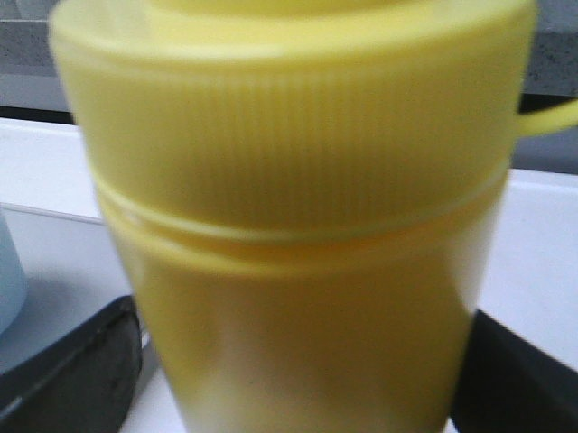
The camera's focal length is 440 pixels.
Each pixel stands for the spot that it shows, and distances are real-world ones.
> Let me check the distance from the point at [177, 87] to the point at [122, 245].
4.5 centimetres
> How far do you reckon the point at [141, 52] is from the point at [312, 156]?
5.5 centimetres
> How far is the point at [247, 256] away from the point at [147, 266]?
2.8 centimetres
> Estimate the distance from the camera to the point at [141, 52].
11.3 centimetres
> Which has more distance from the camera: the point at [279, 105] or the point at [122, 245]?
the point at [122, 245]
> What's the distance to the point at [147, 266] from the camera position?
10.8 centimetres
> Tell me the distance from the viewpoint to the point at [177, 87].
9.9 centimetres
